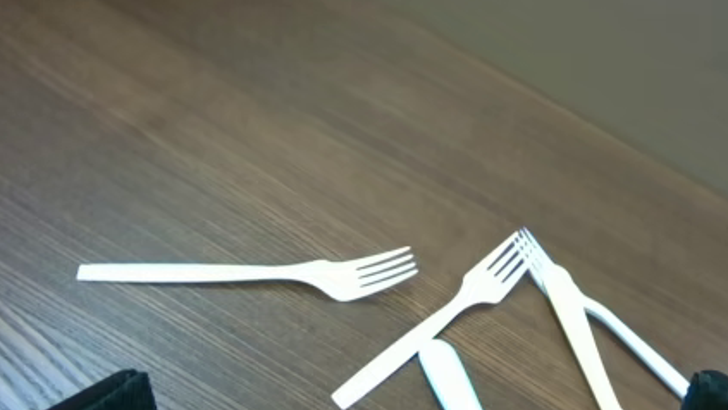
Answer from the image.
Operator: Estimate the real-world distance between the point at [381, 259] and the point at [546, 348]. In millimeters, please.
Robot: About 114 mm
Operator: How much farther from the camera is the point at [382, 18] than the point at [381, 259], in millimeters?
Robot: About 283 mm
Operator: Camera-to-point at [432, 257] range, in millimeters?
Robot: About 360 mm
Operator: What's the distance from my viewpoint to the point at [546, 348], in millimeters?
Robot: About 329 mm
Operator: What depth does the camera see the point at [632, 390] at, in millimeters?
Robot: About 322 mm
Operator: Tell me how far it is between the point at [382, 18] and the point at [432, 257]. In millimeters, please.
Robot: About 362 mm
